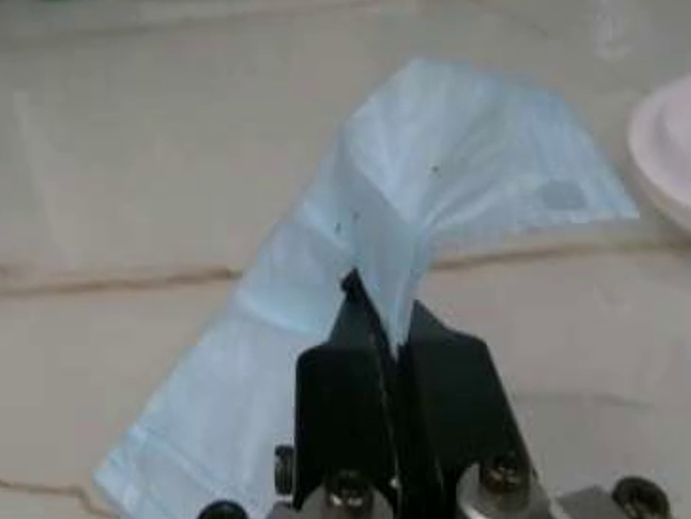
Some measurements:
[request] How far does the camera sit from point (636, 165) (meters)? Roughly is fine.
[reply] 0.23 meters
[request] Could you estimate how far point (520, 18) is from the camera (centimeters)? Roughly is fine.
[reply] 38 centimeters
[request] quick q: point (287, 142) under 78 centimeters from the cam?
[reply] yes
